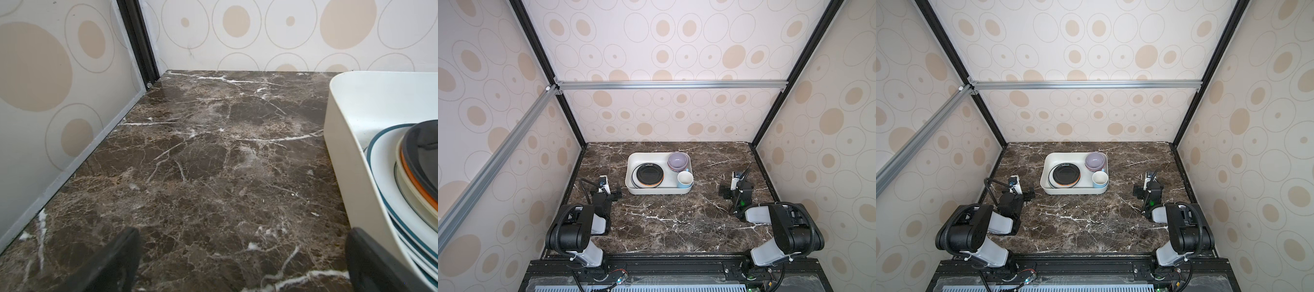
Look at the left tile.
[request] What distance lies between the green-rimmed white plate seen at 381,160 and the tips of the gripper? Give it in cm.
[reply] ~18.9 cm.
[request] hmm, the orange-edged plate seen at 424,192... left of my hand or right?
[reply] Right.
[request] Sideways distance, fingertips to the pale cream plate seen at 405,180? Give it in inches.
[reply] 5.7 in to the right.
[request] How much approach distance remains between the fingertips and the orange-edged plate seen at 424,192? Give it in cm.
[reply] ~6.1 cm.
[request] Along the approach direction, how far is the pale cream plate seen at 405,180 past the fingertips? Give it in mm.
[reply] ~79 mm.
